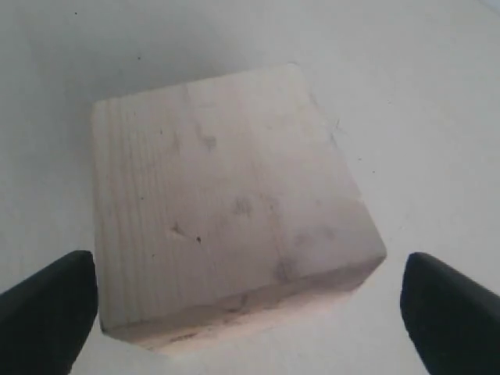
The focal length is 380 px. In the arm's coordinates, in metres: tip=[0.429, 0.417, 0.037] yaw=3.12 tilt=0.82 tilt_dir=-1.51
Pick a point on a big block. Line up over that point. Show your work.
Big block: at (227, 196)
Spot straight below the gripper: (247, 274)
Gap right in the picture ≈ -0.005 m
Gap up in the picture ≈ 0.021 m
Picture right, in the arm's axes = (cos(yaw), sin(yaw)) = (cos(3.12), sin(3.12)) = (-1.000, 0.022)
Picture up, in the arm's axes = (-sin(yaw), cos(yaw)) = (-0.022, -1.000)
Move = gap right · picture right + gap up · picture up = -0.005 · (-1.000, 0.022) + 0.021 · (-0.022, -1.000) = (0.005, -0.021) m
Target = tip + move = (0.429, 0.417) + (0.005, -0.021) = (0.434, 0.396) m
Length of the move = √(0.005² + (-0.021)²) = 0.022 m
Lined up before moving (within 0.02 m)? 0.022 ≥ 0.02, so no
